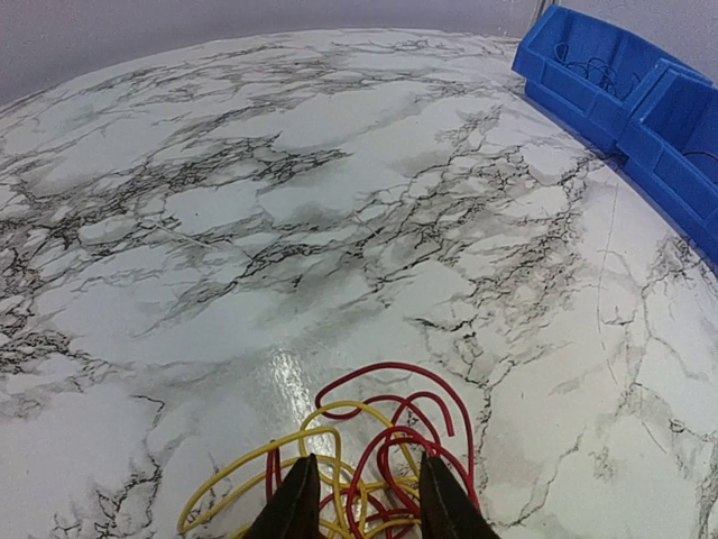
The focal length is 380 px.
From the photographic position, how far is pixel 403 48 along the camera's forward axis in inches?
16.63

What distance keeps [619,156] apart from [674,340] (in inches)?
9.03

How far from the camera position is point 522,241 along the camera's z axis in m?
0.215

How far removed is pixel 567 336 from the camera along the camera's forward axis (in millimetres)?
175

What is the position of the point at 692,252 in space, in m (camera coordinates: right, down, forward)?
(0.281, -0.022, 0.242)

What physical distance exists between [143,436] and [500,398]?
0.149 metres

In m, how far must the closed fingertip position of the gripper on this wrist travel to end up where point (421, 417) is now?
0.054

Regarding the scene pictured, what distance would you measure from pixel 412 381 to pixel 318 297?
5.8 cm

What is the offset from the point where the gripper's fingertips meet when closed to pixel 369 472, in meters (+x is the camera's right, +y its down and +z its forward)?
(0.000, 0.019, 0.035)

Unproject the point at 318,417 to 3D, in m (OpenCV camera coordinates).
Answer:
(-0.018, 0.054, 0.139)

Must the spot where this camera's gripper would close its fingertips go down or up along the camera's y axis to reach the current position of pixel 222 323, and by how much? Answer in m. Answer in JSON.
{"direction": "up", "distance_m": 0.032}

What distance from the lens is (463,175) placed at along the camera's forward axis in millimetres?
249

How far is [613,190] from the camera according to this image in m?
0.275

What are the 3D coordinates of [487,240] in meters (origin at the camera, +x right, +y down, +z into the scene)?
(0.070, -0.021, 0.211)

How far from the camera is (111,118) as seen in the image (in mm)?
265

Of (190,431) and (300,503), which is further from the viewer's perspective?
(190,431)

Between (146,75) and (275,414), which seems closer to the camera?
(275,414)

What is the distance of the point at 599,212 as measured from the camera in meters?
0.249

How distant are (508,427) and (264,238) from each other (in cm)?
14.9

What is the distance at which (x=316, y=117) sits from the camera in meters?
0.278

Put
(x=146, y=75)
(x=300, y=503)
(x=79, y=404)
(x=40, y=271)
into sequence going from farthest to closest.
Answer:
(x=146, y=75), (x=40, y=271), (x=79, y=404), (x=300, y=503)

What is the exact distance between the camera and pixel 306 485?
78 millimetres

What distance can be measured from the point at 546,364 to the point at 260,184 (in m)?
0.188

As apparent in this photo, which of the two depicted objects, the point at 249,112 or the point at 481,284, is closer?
the point at 481,284

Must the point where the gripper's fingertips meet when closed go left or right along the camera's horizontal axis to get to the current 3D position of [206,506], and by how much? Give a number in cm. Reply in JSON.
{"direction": "left", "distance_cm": 5.8}

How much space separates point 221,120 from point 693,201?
0.395 m

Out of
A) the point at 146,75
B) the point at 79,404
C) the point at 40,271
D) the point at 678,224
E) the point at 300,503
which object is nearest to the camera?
the point at 300,503
